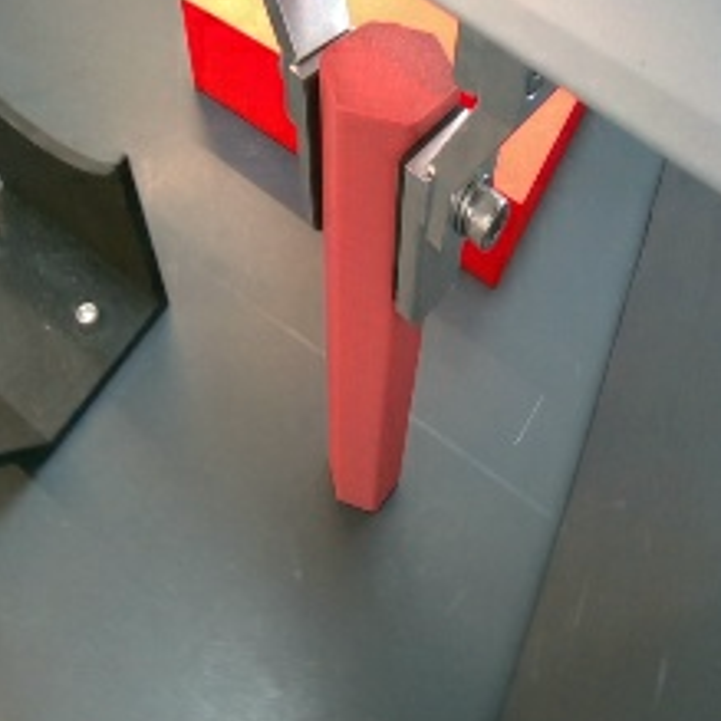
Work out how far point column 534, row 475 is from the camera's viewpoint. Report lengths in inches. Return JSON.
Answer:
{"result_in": 9.5}
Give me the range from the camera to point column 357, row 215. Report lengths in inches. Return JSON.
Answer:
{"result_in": 5.4}
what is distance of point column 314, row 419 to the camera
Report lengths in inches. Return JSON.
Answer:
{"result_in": 9.7}
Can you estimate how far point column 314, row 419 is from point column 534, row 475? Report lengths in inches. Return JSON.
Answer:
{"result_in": 4.1}
